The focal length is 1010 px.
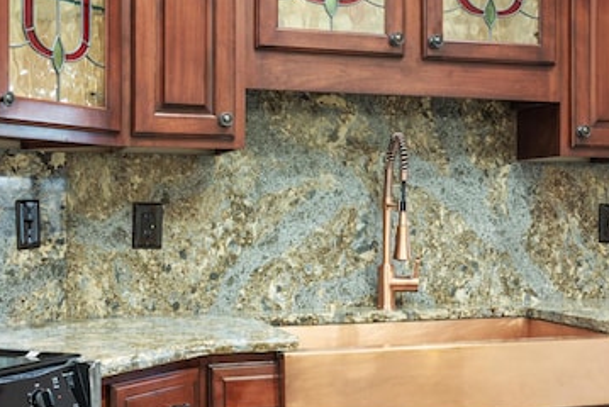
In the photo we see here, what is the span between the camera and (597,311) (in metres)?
2.74

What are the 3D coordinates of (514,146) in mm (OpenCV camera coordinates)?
(649, -176, 3073)

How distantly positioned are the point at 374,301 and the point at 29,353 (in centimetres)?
127

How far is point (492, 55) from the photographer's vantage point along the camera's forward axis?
272cm

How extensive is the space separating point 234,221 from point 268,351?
71 cm

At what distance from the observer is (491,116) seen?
307 centimetres

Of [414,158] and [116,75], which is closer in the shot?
[116,75]

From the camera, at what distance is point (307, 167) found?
2930 millimetres

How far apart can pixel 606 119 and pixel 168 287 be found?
4.33 feet

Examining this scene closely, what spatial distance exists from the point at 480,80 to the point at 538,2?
0.29m

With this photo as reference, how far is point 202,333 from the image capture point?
2314mm

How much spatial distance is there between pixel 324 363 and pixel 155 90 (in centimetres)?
77

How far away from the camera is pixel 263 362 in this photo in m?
2.22

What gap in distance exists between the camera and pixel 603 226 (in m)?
3.14

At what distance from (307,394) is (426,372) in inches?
11.2

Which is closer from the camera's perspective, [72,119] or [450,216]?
[72,119]

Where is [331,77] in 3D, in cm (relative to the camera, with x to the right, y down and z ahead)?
(7, -33, 263)

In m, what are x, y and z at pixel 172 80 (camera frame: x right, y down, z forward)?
(-0.31, -0.29, 2.43)

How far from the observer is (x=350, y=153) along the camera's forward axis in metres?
2.96

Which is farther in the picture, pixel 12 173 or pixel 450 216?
pixel 450 216

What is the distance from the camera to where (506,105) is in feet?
10.1
